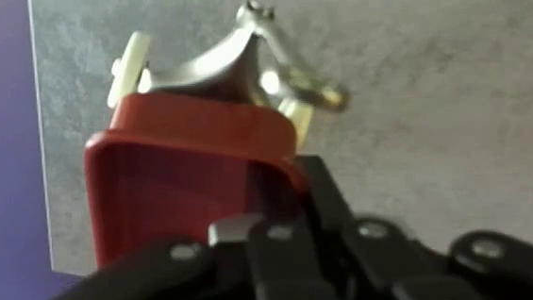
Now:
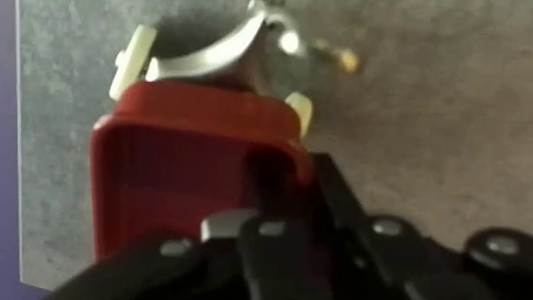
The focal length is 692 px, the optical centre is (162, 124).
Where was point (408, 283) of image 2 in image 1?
on the gripper
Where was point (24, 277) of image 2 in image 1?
[55, 266]
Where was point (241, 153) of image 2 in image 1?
moved
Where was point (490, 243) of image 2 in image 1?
on the gripper
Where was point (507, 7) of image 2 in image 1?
[392, 68]
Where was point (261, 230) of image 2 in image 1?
on the gripper
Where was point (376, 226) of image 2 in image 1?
on the gripper
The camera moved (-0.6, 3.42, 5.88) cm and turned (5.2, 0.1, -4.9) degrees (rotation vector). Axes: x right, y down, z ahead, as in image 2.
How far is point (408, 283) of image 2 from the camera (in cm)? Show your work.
In image 1: it moves with the camera, so can't triangulate
Estimated depth ≈ 10.5 cm
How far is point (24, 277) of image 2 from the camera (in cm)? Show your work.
In image 1: (55, 266)
Lens distortion: small
With the camera's turn undone = (55, 266) rotated by (-5.2, -0.1, 4.9) degrees = (37, 323)
Shift in y = 323 - 277 = 46 px
Pixels from centre = 323 - 124 = 199 px
Depth = (focal length · move down - pixels from centre · move ahead) / shift = (692 · 3.42 - 199 · 5.88) / 46 = (2366.64 - 1170.12) / 46 = 1196.52 / 46 = 26.0 cm
